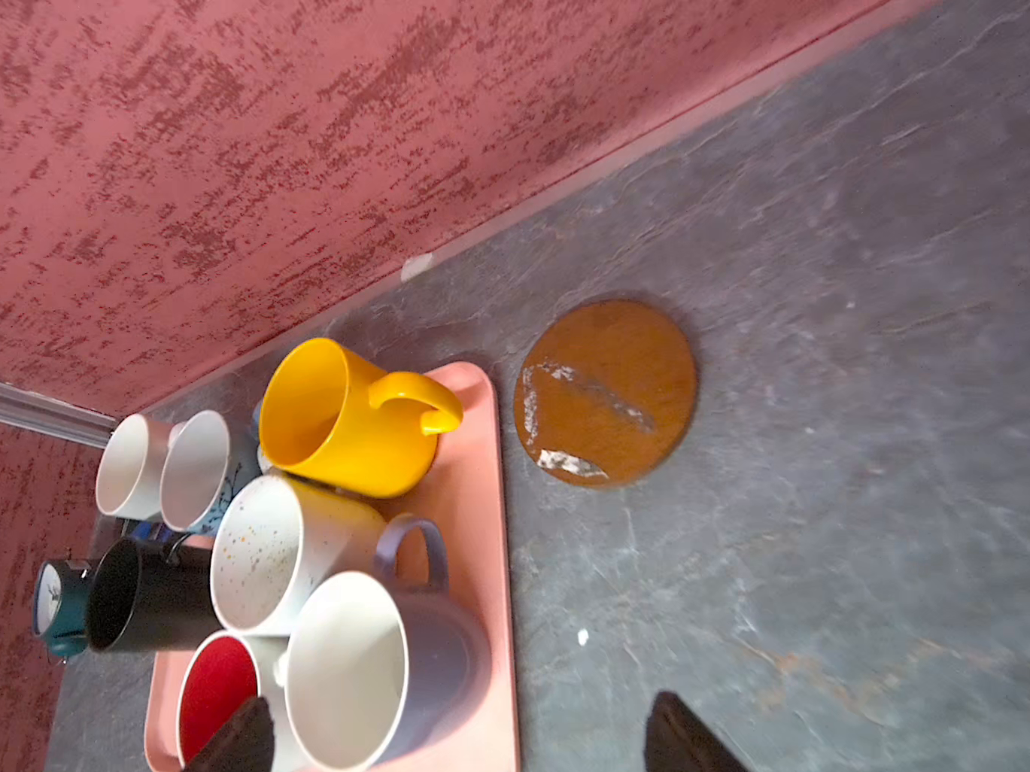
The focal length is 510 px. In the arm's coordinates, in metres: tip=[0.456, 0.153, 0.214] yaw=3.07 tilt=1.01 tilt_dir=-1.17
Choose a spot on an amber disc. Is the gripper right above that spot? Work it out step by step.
Amber disc: at (606, 390)
Where the gripper would land: (691, 684)
Gap right in the image: about -0.018 m
Gap up in the image: about 0.149 m
Image right, in the arm's axes = (cos(yaw), sin(yaw)) = (cos(3.07), sin(3.07)) = (-0.997, 0.072)
Image up, in the arm's axes = (-sin(yaw), cos(yaw)) = (-0.072, -0.997)
Move = gap right * image right + gap up * image up = -0.018 * (-0.997, 0.072) + 0.149 * (-0.072, -0.997) = (0.007, -0.150) m
New position = tip + move = (0.456, 0.153) + (0.007, -0.150) = (0.463, 0.003) m
Length of the move = sqrt(0.007^2 + (-0.150)^2) = 0.150 m
Lined up (within 0.02 m)? 0.150 >= 0.02, so no
